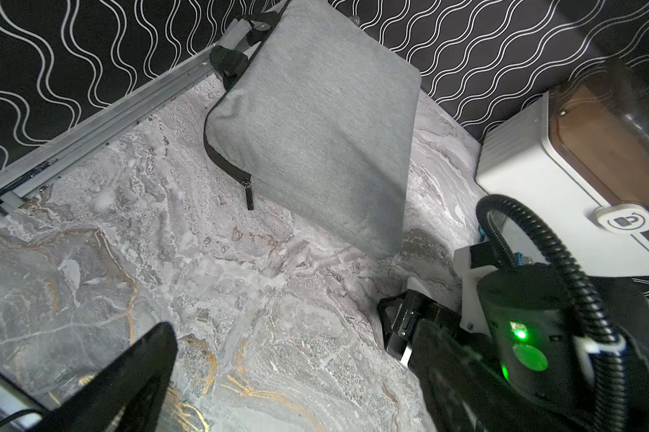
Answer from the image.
Question: what's the forward distance to the grey bag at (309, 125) from the fingertips along the gripper's axis
(Unit: millimeters)
Answer: Roughly 297 mm.

Question: Which way is the grey bag, left or right of the gripper jaws?
Answer: Pretty sure it's right.

